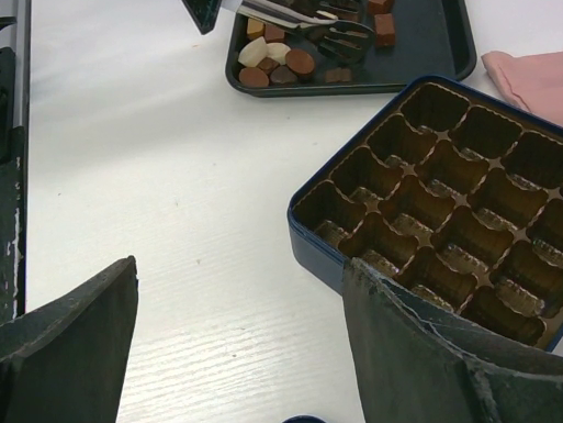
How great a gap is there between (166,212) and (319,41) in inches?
9.19

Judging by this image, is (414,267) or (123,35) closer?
(414,267)

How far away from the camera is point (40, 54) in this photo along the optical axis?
573mm

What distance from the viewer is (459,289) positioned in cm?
32.2

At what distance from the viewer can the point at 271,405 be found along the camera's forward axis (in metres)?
0.321

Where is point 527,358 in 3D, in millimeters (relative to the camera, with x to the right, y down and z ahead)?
(37, 22, 75)

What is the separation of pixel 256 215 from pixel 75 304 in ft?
1.017

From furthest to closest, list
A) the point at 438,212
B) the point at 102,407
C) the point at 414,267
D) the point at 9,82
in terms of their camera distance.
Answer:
the point at 9,82
the point at 438,212
the point at 414,267
the point at 102,407

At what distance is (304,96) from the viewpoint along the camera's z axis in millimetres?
478

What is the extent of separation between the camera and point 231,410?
32.1cm

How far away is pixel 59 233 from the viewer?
0.417m

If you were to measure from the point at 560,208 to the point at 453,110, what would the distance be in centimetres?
11.3

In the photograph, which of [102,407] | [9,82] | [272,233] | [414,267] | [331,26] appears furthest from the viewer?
[9,82]

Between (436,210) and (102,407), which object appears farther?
(436,210)

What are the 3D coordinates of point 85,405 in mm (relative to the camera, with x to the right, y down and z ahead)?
(-41, 41, 96)

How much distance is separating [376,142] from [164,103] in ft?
0.774

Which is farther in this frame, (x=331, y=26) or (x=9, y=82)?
(x=9, y=82)

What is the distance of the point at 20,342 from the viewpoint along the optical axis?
7.8cm

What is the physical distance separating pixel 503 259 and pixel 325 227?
124mm

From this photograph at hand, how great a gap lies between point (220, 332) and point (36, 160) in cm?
27.8

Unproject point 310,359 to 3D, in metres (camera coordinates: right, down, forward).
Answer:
(0.020, 0.104, 0.336)

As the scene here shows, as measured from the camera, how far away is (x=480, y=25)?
1.675 ft

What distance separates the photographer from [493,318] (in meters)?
0.313
